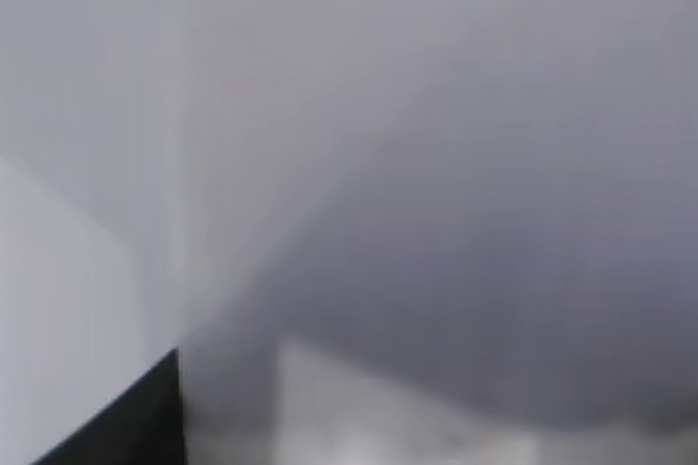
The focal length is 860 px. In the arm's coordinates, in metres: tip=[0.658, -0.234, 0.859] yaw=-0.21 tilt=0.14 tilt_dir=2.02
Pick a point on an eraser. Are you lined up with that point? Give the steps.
Eraser: pixel (446, 169)
Going straight down, the gripper lands at: (441, 387)
Error right in the image ≈ 0.002 m
Error up in the image ≈ 0.036 m
Image right, in the arm's axes = (cos(yaw), sin(yaw)) = (cos(-0.21), sin(-0.21)) = (0.978, -0.208)
Image up, in the arm's axes = (-sin(yaw), cos(yaw)) = (0.208, 0.978)
Move = error right × image right + error up × image up = 0.002 × (0.978, -0.208) + 0.036 × (0.208, 0.978) = (0.009, 0.035) m
Target = tip + move = (0.658, -0.234) + (0.009, 0.035) = (0.667, -0.199) m
Distance to move = √(0.009² + 0.035²) = 0.036 m
Lined up (within 0.02 m)? 0.036 ≥ 0.02, so no
